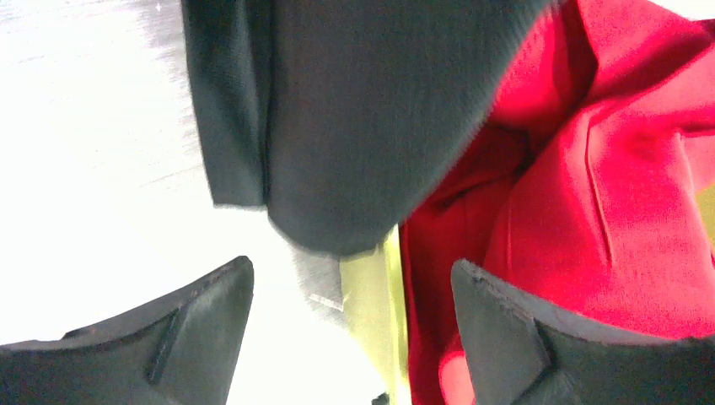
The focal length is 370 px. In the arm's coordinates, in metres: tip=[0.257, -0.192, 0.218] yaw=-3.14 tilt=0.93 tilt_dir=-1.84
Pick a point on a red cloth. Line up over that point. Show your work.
Red cloth: pixel (607, 169)
Going straight down, the gripper lands at: (280, 226)
Error right in the picture ≈ 0.127 m
Error up in the picture ≈ 0.035 m
Picture right, in the arm's axes = (cos(yaw), sin(yaw)) = (cos(-3.14), sin(-3.14)) = (-1.000, -0.002)
Picture up, in the arm's axes = (-sin(yaw), cos(yaw)) = (0.002, -1.000)
Move = error right × picture right + error up × picture up = 0.127 × (-1.000, -0.002) + 0.035 × (0.002, -1.000) = (-0.127, -0.035) m
Target = tip + move = (0.257, -0.192) + (-0.127, -0.035) = (0.130, -0.227) m
Distance to move = √((-0.127)² + (-0.035)²) = 0.132 m
Lined up already (within 0.02 m)? 0.132 ≥ 0.02, so no
